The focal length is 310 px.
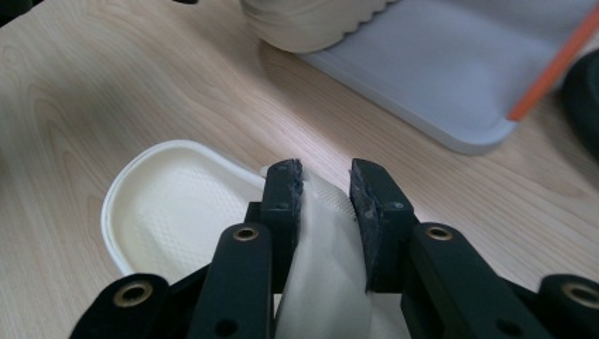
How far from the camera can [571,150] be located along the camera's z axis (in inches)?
7.12

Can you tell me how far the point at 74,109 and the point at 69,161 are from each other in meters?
0.060

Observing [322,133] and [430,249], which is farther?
[322,133]

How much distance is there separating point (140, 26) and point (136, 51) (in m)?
0.040

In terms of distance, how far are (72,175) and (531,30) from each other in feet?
1.195

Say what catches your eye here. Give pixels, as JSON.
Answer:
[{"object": "cream band", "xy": [318, 247]}]

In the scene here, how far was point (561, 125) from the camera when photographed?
189mm

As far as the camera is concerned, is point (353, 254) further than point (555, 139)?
No

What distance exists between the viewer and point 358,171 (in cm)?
9.8

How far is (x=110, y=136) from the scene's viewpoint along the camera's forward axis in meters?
0.259

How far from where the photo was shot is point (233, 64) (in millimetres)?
270

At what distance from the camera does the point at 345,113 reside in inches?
8.80

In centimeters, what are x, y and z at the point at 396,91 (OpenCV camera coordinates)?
(6.7, -5.4, 21.2)

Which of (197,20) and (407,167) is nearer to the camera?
(407,167)

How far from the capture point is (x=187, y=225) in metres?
0.172

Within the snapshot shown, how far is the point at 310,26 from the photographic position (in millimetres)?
219

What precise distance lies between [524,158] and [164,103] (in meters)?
0.269

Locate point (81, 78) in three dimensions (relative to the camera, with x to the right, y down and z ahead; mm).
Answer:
(-217, -91, 304)
